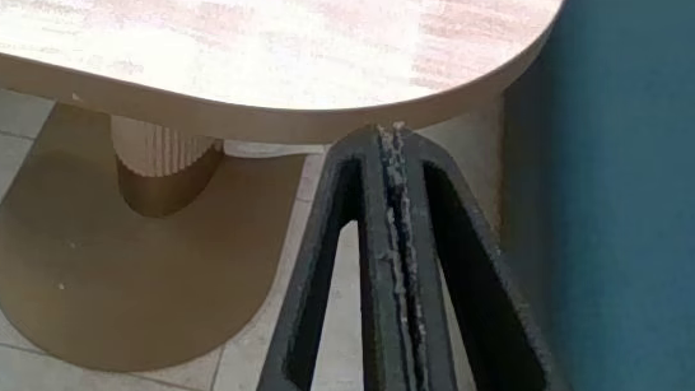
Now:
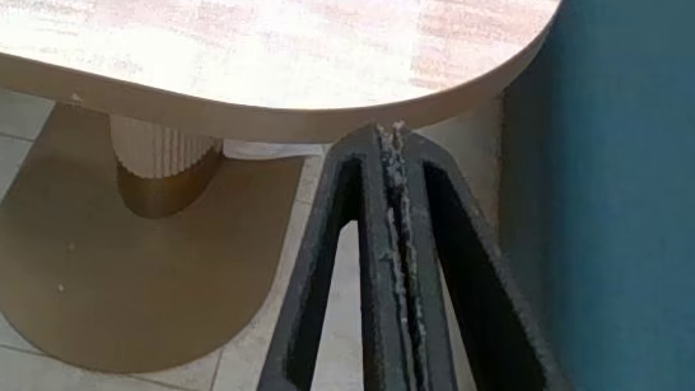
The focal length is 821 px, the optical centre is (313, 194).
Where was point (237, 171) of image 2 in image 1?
[237, 169]
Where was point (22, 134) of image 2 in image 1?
[22, 132]
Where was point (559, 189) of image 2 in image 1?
[560, 187]
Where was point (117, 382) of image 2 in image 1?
[118, 381]
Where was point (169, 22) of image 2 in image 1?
[169, 21]
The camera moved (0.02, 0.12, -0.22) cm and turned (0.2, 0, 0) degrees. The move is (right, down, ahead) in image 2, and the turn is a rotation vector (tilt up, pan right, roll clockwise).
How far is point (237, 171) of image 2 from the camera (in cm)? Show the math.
Same point in image 1: (237, 169)
Lens distortion: small
Without the rotation = (237, 169) rotated by (-0.2, 0, 0) degrees = (237, 172)
Disparity in y = 172 − 171 = 1 px, too small to triangulate
Estimated depth ≈ 116.9 cm
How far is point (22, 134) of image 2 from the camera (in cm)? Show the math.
Same point in image 1: (22, 132)
Lens distortion: small
Without the rotation = (22, 132) rotated by (-0.2, 0, 0) degrees = (22, 135)
Disparity in y = 135 − 134 = 1 px, too small to triangulate
Estimated depth ≈ 115.9 cm
